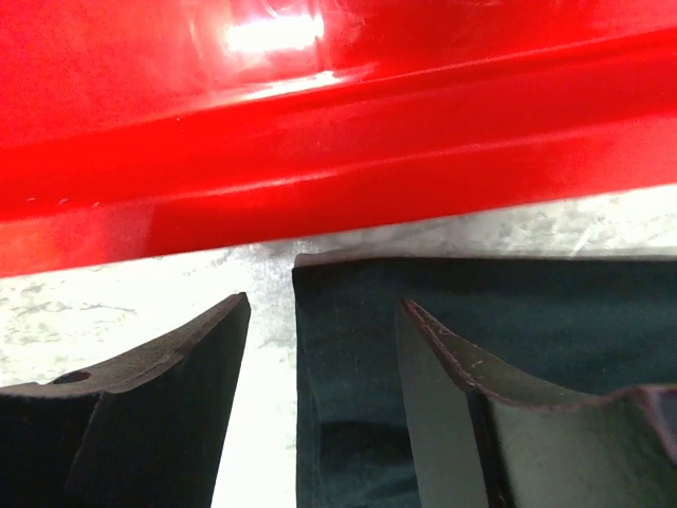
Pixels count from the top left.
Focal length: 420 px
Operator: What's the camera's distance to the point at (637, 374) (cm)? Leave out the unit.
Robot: 18.3
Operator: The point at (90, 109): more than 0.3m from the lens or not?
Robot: No
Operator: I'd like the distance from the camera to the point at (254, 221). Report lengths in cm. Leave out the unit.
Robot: 8.2
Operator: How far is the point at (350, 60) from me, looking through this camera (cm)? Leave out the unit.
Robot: 13.2
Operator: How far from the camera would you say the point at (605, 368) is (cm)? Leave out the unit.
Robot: 18.3
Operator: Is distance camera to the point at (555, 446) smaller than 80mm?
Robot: Yes
